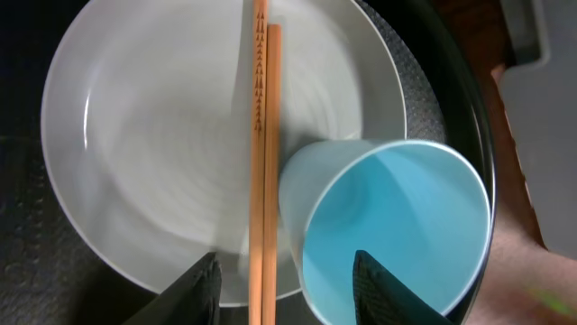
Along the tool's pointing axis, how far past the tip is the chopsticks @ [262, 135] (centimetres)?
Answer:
7.8 centimetres
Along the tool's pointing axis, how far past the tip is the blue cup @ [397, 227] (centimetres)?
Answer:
4.8 centimetres
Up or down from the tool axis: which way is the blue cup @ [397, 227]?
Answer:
Down
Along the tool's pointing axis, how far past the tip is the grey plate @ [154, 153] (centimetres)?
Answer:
7.7 centimetres
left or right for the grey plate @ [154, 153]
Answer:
Left
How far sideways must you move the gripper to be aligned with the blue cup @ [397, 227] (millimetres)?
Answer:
56 millimetres right
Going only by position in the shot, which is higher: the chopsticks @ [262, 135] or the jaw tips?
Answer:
The chopsticks @ [262, 135]
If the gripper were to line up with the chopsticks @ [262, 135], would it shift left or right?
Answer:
Left
